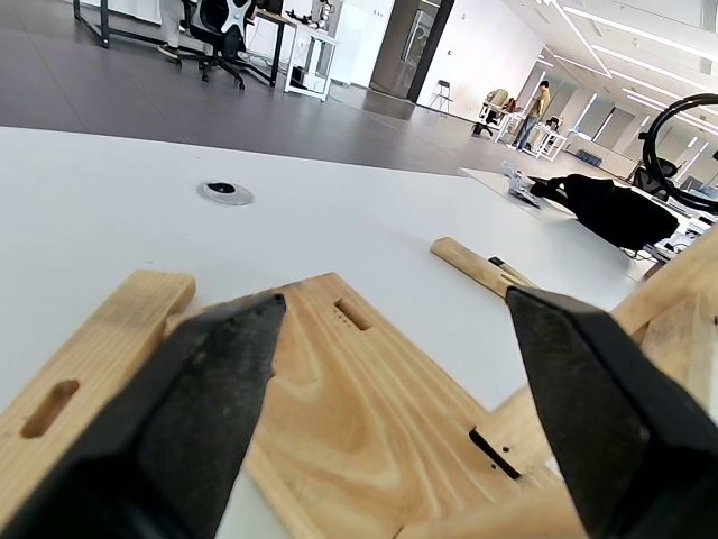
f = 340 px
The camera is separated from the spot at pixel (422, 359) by 248 millimeters.
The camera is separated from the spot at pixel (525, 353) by 88 millimeters.
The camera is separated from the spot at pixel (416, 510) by 164 millimeters.
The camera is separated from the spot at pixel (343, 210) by 477 millimeters.
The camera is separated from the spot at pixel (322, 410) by 191 millimeters.
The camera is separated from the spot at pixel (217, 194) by 382 millimeters.
